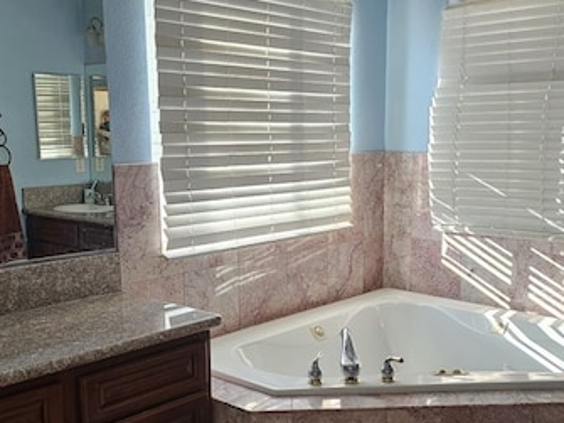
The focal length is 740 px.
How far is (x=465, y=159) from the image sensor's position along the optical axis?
3717 millimetres

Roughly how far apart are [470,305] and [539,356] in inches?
19.2

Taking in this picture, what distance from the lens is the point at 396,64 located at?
3.98 meters

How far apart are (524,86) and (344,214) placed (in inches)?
43.2

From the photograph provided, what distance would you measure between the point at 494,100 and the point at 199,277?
5.49 ft

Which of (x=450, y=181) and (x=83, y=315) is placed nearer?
(x=83, y=315)

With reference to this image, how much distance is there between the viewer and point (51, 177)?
2.66 metres

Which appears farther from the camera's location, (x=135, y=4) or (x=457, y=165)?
(x=457, y=165)

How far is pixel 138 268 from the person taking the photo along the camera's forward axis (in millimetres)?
2950

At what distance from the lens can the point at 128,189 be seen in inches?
115

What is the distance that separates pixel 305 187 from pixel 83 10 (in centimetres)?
137

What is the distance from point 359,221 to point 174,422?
1822mm

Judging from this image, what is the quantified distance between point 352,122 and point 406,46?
506mm

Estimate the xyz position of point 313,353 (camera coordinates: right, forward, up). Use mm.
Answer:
(148, 3338, -647)

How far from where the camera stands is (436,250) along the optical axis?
3901mm

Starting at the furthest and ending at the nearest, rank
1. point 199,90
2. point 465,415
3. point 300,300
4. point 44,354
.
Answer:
point 300,300 → point 199,90 → point 465,415 → point 44,354

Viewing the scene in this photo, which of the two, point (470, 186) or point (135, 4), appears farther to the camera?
point (470, 186)

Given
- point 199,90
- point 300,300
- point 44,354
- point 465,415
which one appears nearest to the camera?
point 44,354

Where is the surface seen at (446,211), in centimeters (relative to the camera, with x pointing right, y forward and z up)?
(87, 382, 0)

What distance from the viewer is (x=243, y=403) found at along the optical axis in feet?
8.21

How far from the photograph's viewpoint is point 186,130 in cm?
306

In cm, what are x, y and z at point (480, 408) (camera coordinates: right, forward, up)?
(69, 248, -68)

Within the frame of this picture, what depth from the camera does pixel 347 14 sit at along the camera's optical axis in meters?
3.76
